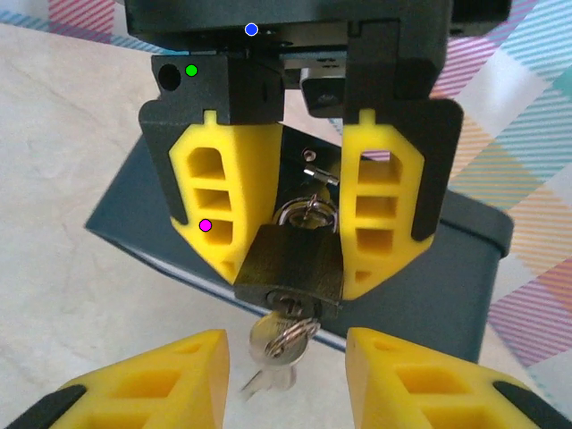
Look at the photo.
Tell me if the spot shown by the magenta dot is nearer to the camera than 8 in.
yes
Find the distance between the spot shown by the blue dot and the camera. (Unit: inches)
3.0
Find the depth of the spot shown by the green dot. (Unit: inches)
3.3
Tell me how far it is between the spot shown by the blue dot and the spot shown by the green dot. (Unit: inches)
0.7
